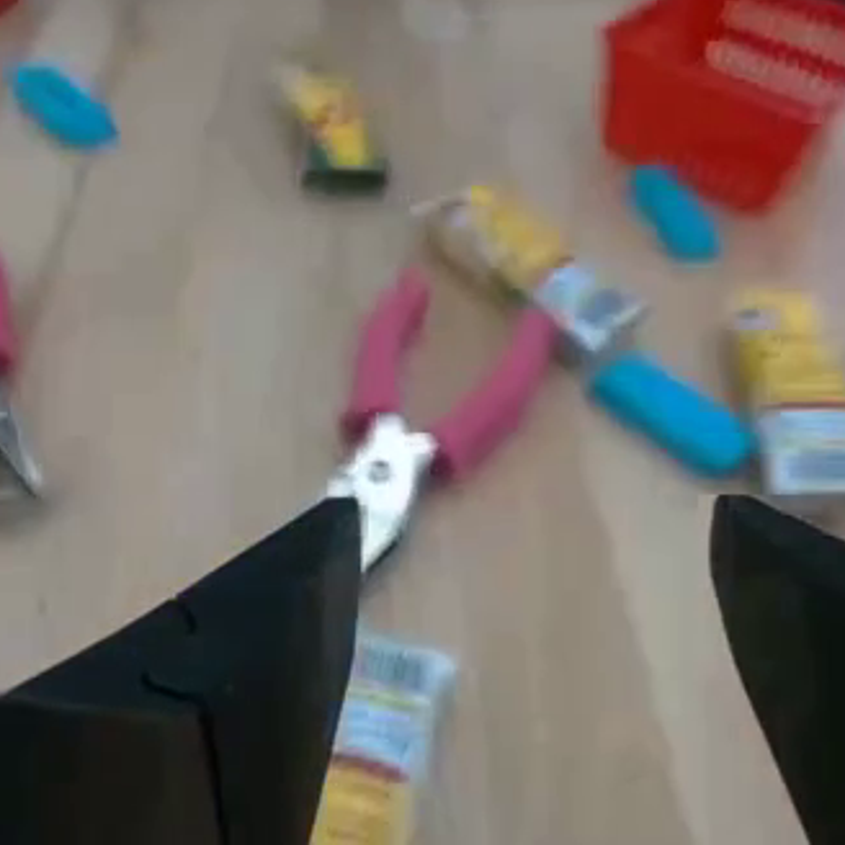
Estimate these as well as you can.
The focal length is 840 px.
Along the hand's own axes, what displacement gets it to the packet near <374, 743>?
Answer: 0.029 meters to the left / 0.089 meters down / 0.055 meters forward
